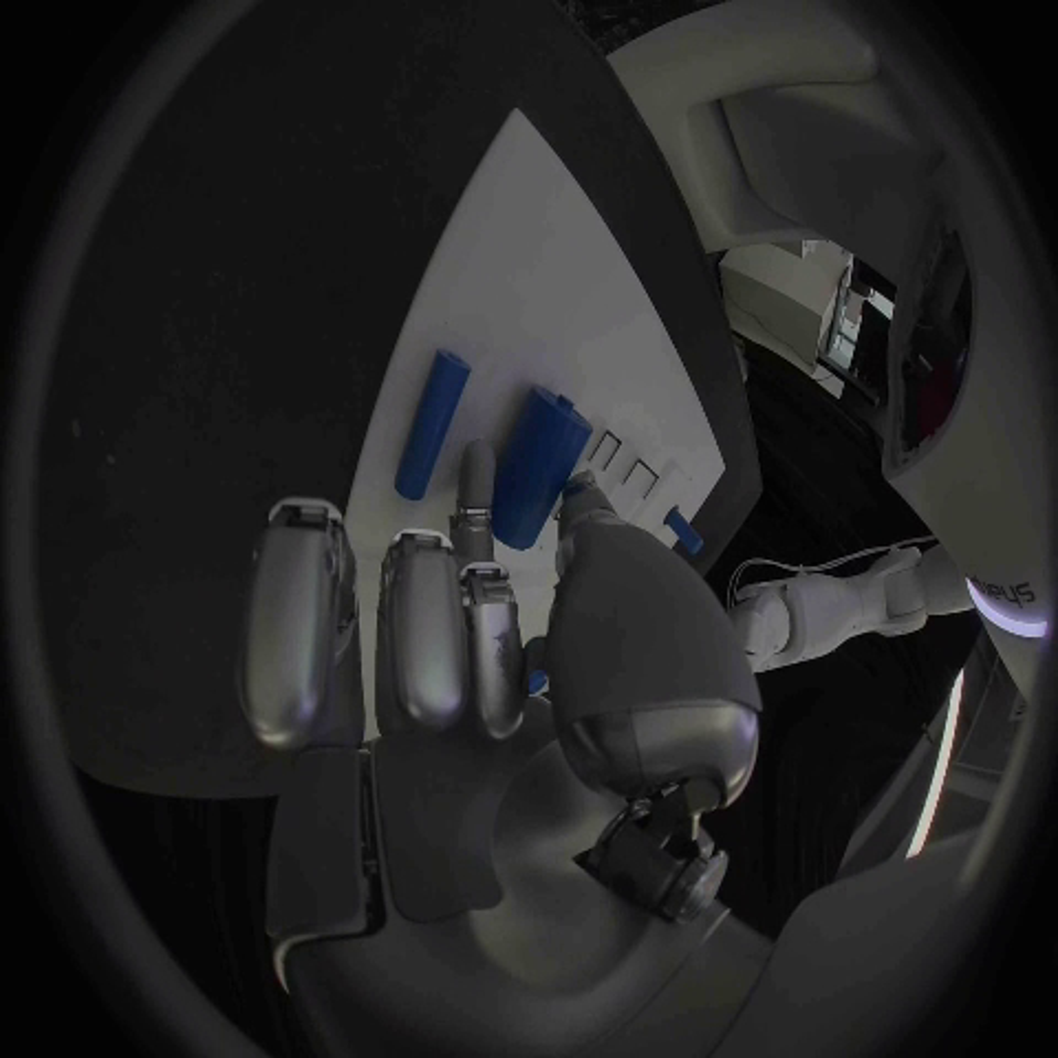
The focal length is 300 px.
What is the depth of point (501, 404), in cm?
13.2
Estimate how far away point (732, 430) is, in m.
0.283
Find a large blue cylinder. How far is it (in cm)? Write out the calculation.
Position in the image: (549, 439)
Edge pixels: (503, 455), (562, 485)
Apparent span = √((562 − 503)² + (485 − 455)²) = 66 px
Real span ≈ 2.9 cm
Depth = focal length × real span / apparent span = 300 × 2.9 / 66 = 13.2 cm
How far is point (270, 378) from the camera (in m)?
0.080
